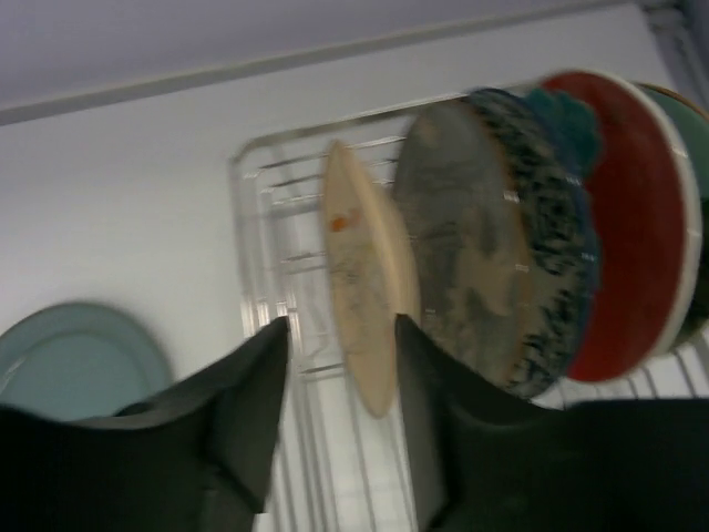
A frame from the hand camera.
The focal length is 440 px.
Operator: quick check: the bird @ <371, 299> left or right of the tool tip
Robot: Right
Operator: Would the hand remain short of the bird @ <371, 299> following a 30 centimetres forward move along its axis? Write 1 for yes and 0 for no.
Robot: 0
